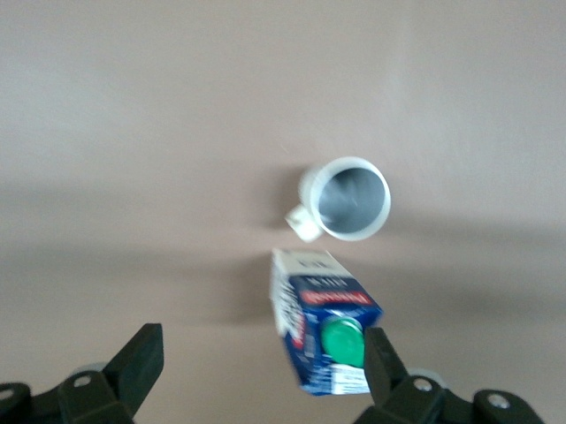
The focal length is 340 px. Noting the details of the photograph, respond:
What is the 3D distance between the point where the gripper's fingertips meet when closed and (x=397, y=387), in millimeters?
74

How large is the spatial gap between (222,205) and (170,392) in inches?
10.53

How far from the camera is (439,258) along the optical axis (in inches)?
19.06

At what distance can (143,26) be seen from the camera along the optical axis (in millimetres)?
395

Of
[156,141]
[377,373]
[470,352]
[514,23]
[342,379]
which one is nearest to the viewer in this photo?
[377,373]

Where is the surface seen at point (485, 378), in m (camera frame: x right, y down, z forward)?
(0.308, 0.251, 0.523)

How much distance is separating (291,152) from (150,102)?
7.07 inches

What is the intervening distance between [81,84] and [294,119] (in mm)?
252

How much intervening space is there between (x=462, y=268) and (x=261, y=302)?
0.956 ft

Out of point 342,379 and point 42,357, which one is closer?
point 342,379

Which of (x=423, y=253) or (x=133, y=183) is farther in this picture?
(x=423, y=253)

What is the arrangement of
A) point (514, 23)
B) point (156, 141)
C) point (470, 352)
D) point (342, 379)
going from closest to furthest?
point (342, 379), point (156, 141), point (514, 23), point (470, 352)

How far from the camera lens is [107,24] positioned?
390 mm

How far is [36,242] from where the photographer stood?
0.414 metres

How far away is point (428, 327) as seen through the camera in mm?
498

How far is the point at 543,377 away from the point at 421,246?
1.010 ft

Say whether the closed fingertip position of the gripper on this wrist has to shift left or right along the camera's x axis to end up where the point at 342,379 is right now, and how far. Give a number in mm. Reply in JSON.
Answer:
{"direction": "right", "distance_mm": 59}

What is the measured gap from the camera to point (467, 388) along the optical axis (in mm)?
521

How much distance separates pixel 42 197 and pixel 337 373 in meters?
0.389

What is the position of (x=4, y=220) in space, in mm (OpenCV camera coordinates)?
(-336, 5, 406)

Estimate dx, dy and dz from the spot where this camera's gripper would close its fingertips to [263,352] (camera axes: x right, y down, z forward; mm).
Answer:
(-21, 127, 307)

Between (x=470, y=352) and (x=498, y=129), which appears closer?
(x=498, y=129)

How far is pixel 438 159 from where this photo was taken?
0.463m

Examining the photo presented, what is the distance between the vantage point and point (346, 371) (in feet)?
0.943

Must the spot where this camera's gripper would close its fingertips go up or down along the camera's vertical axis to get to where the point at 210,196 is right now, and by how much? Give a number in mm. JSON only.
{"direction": "up", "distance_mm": 87}

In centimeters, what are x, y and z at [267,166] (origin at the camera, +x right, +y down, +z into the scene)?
(-2.3, -6.3, 43.6)

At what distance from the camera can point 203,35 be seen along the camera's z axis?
404 millimetres
